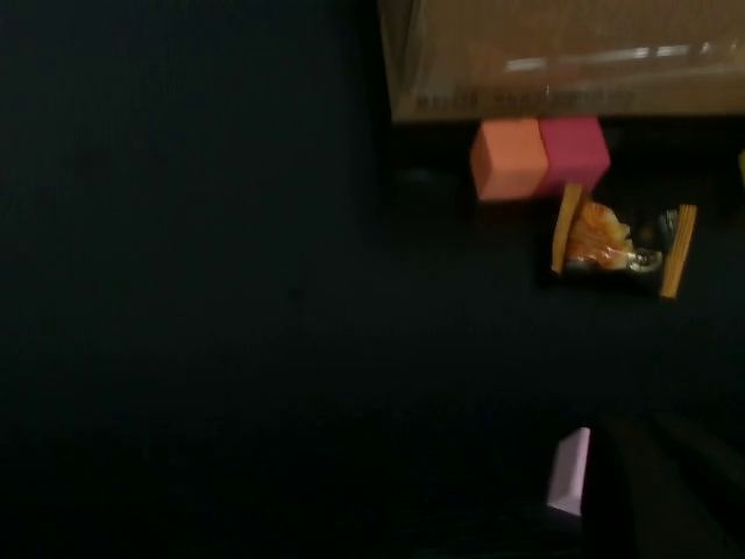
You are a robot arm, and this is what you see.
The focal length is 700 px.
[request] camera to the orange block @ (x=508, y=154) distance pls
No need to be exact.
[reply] Roughly 17 inches.
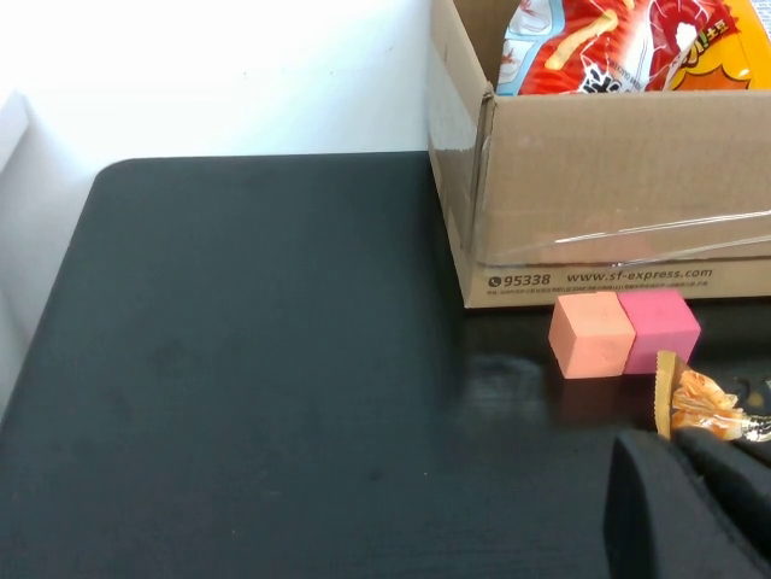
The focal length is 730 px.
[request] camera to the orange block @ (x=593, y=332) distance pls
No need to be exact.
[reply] Roughly 16 inches.
